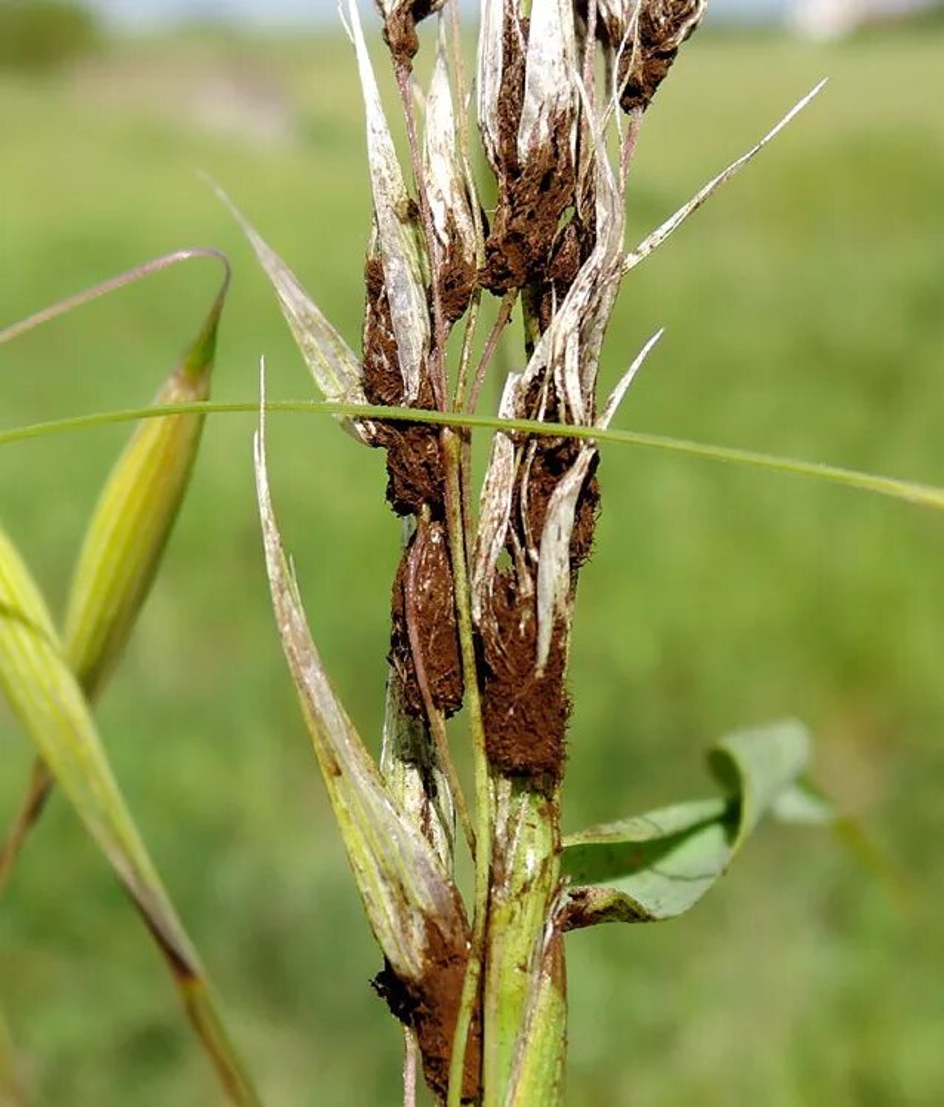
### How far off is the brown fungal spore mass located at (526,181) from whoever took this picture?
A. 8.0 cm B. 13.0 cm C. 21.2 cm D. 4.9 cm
A

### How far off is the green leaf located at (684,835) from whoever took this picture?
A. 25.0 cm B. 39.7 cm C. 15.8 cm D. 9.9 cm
D

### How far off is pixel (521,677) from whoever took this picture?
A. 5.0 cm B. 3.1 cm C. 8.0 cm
C

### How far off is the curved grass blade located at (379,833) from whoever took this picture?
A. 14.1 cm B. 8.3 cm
B

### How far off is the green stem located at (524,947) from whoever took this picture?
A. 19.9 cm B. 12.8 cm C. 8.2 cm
C

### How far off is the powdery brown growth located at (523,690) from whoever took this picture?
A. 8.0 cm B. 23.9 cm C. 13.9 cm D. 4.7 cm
A

